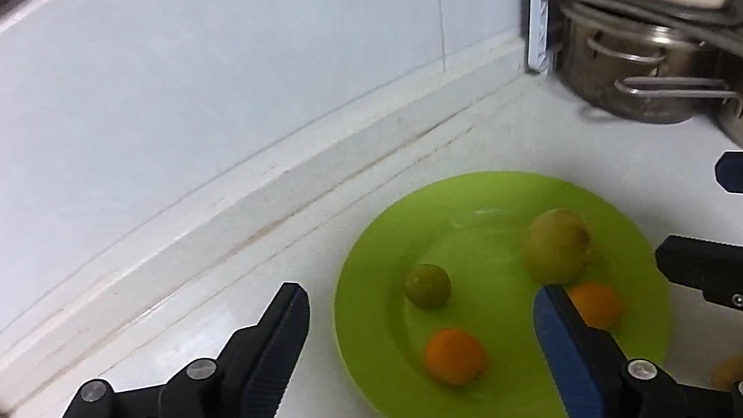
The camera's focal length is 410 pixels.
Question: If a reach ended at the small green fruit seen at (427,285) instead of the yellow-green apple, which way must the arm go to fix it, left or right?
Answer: right

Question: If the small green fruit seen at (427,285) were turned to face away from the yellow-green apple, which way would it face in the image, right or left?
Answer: left

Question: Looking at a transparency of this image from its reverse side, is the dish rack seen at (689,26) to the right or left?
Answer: left

